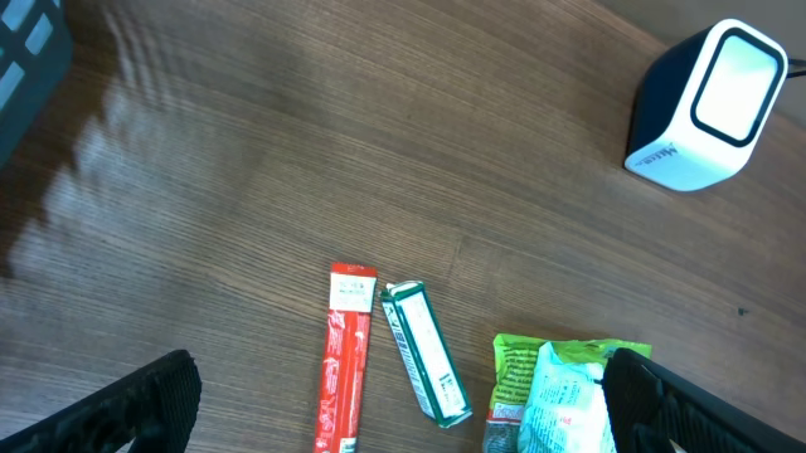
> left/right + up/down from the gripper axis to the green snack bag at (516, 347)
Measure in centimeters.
Go 8.5cm right and 14.4cm down.
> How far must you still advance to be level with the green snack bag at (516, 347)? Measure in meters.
Approx. 0.166m.
